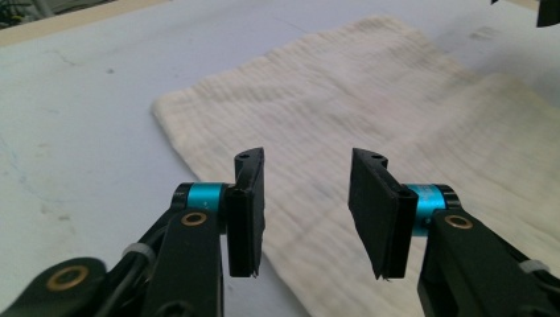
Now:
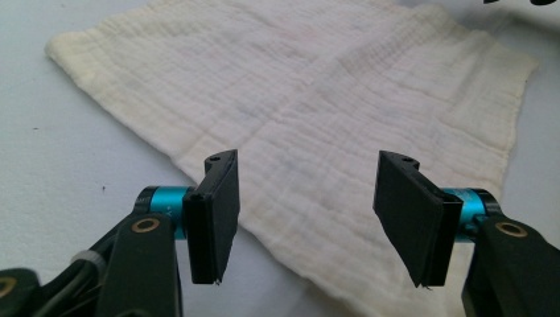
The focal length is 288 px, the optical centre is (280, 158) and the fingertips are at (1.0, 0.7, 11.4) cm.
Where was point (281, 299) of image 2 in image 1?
out of view
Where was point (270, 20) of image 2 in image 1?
[348, 88]
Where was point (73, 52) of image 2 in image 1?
[172, 112]
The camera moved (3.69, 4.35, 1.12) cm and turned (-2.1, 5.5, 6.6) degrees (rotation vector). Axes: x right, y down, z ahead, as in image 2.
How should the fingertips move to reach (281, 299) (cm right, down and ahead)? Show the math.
Same point in image 1: out of view, so can't triangulate
Depth by eye ≈ 11.9 cm
Right of the camera = (x − centre x) × depth / focal length = (281 − 280) × 11.9 / 288 = 0.0 cm
Down from the camera = (y − centre y) × depth / focal length = (299 − 158) × 11.9 / 288 = 5.8 cm
From the fingertips = (right, down, depth) − fingertips = (0.0, 5.8, 11.9) − (1.0, 0.7, 11.4) = (-1.0, 5.1, 0.5) cm
Between the fingers? no
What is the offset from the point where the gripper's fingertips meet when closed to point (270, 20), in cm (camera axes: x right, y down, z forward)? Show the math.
Same point in image 1: (348, 88)
Lens distortion: small
With the camera's turn undone = (348, 88) rotated by (2.1, -5.5, -6.6) degrees = (311, 72)
Shift in y = 72 − 20 = 52 px
Pixels from centre = 72 − 158 = -86 px
Depth = (focal length × move down − pixels from centre × move ahead) / shift = (288 × 4.35 − (-86) × 1.12) / 52 = (1252.8 − (-96.32)) / 52 = 1349.12 / 52 = 25.9 cm
Right of the camera = (x − centre x) × depth / focal length = (270 − 280) × 25.9 / 288 = -0.9 cm
Down from the camera = (y − centre y) × depth / focal length = (20 − 158) × 25.9 / 288 = -12.4 cm
From the fingertips = (right, down, depth) − fingertips = (-0.9, -12.4, 25.9) − (1.0, 0.7, 11.4) = (-1.9, -13.1, 14.5) cm
Between the fingers? no
